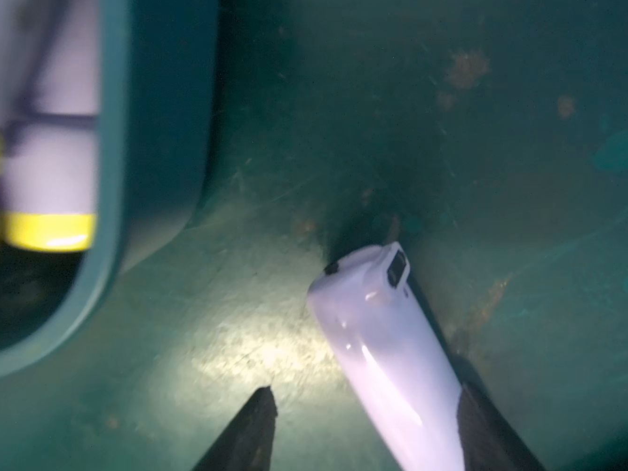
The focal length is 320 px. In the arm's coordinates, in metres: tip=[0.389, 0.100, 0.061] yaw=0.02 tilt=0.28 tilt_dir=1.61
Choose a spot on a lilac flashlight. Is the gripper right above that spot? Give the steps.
Lilac flashlight: pixel (389, 353)
Going straight down, the gripper lands at: (369, 380)
Error right in the image ~ 0.007 m
Error up in the image ~ 0.010 m
Image right, in the arm's axes = (cos(yaw), sin(yaw)) = (cos(0.02), sin(0.02)) = (1.000, 0.020)
Image up, in the arm's axes = (-sin(yaw), cos(yaw)) = (-0.020, 1.000)
Move = error right * image right + error up * image up = 0.007 * (1.000, 0.020) + 0.010 * (-0.020, 1.000) = (0.007, 0.010) m
Goal = tip + move = (0.389, 0.100) + (0.007, 0.010) = (0.396, 0.110) m
Length of the move = sqrt(0.007**2 + 0.010**2) = 0.012 m
Lined up (within 0.02 m)? 0.012 < 0.02, so yes
